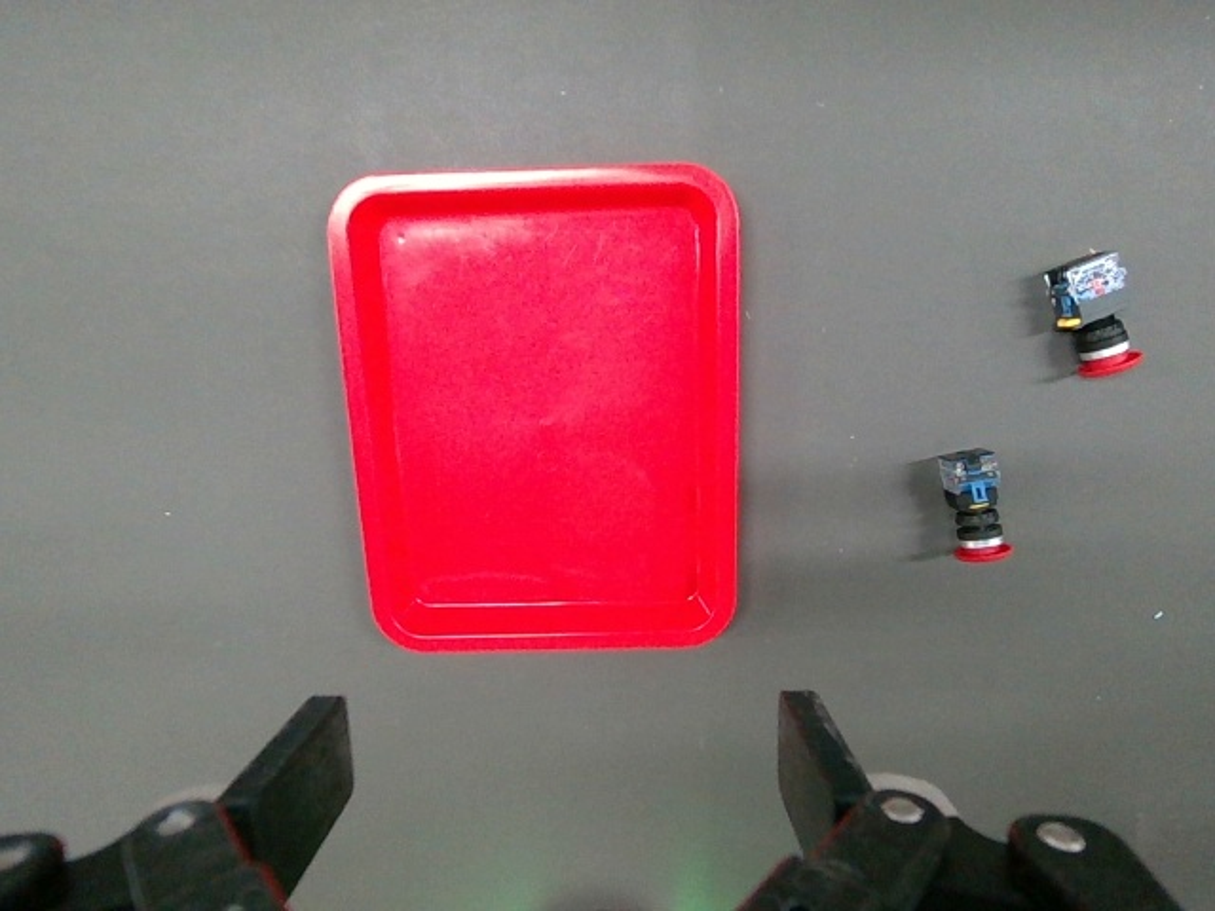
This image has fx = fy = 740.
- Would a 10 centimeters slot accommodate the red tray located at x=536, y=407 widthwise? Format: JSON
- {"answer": false}
